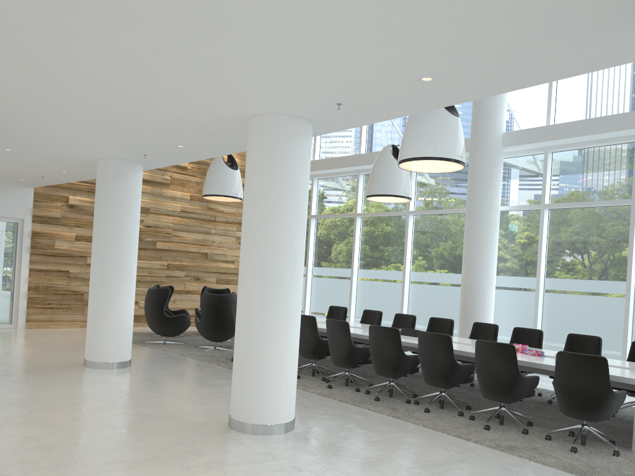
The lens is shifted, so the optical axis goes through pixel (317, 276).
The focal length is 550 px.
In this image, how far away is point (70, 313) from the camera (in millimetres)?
12638

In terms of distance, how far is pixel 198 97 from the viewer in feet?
16.3

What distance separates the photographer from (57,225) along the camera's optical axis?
12.4m

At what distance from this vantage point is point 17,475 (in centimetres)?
395

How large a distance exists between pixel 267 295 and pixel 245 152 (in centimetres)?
1109

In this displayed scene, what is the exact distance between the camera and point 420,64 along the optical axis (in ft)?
12.8

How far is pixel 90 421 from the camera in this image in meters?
5.39

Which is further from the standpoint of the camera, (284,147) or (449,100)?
(284,147)

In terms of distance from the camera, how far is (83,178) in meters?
10.3

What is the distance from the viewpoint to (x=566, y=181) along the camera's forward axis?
10.3 metres

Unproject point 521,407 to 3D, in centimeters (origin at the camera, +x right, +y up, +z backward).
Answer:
(266, -172, -718)

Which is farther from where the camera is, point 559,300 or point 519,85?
point 559,300

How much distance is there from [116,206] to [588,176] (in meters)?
8.17

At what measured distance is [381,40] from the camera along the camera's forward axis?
139 inches

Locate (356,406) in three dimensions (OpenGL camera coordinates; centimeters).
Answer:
(48, -159, -670)

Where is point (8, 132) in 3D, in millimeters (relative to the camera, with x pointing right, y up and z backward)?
(-3837, 1785, -6826)

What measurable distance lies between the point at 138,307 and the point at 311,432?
9.36 meters

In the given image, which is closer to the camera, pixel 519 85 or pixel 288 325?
pixel 519 85

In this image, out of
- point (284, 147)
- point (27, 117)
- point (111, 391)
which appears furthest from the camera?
point (111, 391)

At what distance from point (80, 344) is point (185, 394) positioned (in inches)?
175

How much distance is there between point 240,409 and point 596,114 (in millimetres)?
8551

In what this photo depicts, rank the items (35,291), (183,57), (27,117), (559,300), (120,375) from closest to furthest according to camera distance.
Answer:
(183,57) < (27,117) < (120,375) < (559,300) < (35,291)

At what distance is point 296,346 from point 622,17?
3.77 meters
